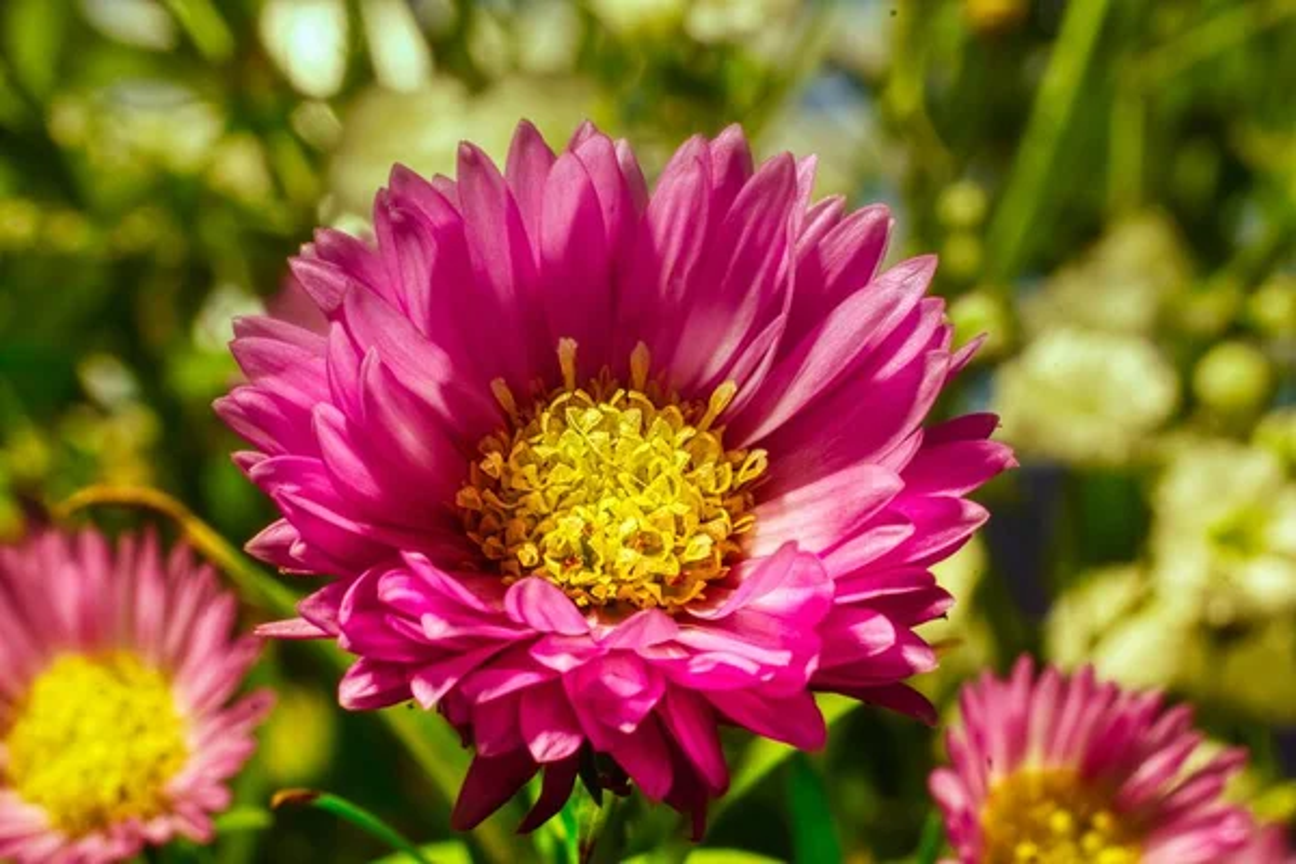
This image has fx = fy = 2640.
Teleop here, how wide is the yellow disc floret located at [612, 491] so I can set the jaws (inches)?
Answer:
The breadth of the yellow disc floret located at [612, 491] is about 0.9 inches.
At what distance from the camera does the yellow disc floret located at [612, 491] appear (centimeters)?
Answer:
Measured from the camera, the yellow disc floret located at [612, 491] is 20.9 centimeters away.
